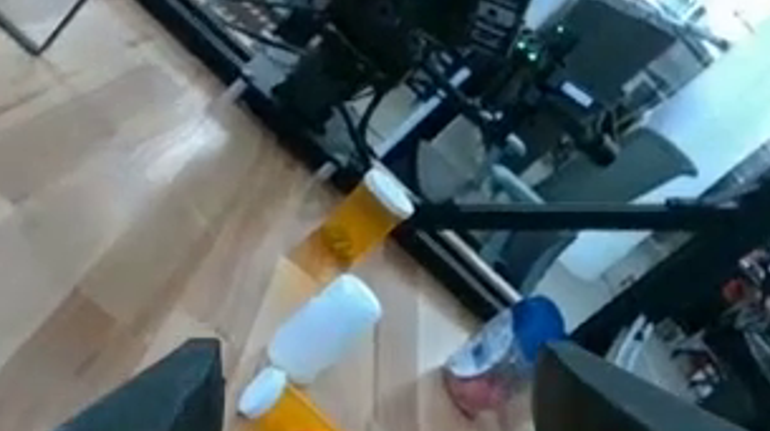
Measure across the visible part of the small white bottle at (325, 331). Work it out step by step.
Actual span ~ 3.4 cm
Opposite edges: (301, 306), (345, 351)
Span in the image = sqrt((345 - 301)**2 + (351 - 306)**2) = 63 px
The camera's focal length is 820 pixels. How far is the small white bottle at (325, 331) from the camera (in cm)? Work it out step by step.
Distance = focal length * actual span / span in the image = 820 * 3.4 / 63 = 44.3 cm
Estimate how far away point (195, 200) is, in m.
0.526
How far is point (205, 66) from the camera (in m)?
0.725
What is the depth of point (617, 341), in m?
0.773
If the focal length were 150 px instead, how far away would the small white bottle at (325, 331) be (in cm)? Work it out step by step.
Distance = focal length * actual span / span in the image = 150 * 3.4 / 63 = 8.1 cm
